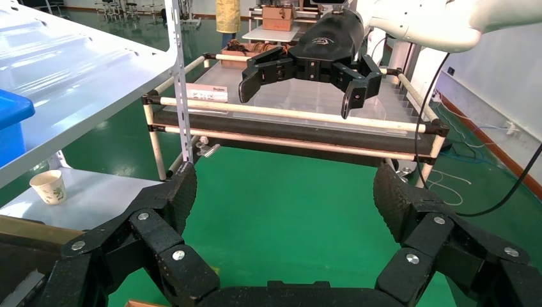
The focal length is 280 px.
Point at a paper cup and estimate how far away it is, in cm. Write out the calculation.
Location: (48, 181)
Edges: (44, 172), (52, 204)
Apparent span = √((52 − 44)² + (204 − 172)²) = 33 px
Real span ≈ 9.7 cm
Distance = focal length × real span / apparent span = 280 × 9.7 / 33 = 82.3 cm
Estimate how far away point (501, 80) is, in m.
2.349
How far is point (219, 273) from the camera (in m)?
0.515
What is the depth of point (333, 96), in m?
1.241
